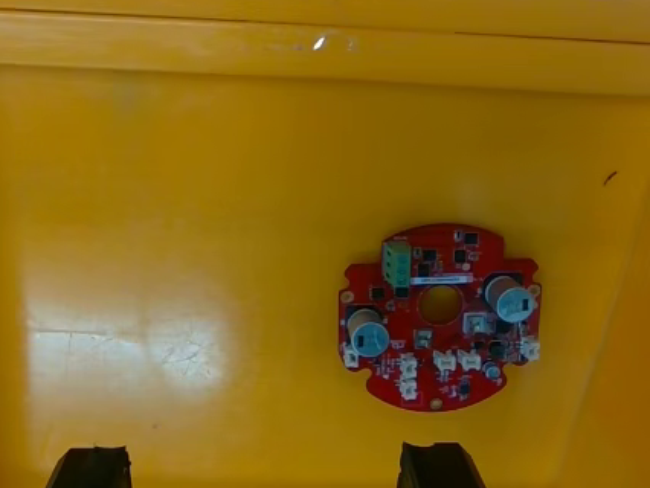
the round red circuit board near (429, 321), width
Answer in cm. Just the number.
9.0
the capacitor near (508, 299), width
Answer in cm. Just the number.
1.5
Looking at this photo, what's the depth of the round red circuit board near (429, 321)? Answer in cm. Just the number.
27.2
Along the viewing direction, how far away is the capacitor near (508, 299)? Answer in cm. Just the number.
25.0
